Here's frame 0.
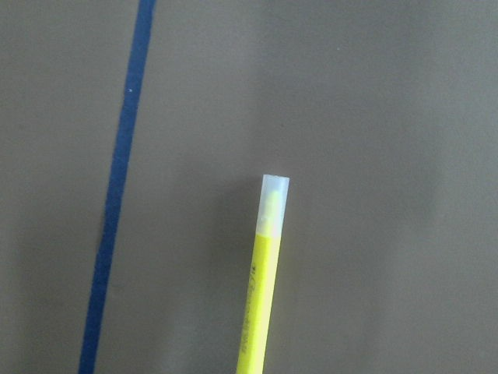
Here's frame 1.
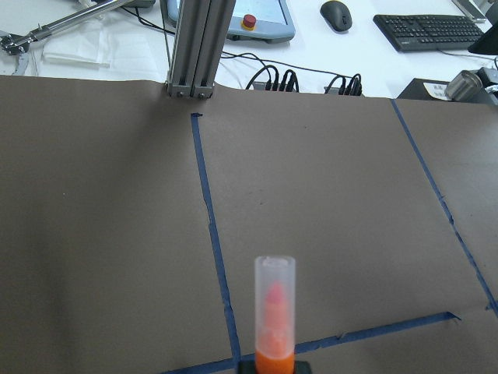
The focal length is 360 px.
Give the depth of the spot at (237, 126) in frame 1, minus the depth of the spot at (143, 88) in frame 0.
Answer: 33.9 cm.
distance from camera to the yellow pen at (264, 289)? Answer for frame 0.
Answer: 21.8 cm.
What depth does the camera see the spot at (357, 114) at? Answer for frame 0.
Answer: 21.8 cm.
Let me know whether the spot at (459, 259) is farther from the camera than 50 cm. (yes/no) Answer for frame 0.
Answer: No.
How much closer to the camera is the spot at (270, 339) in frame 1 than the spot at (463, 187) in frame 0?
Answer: 8.3 cm.
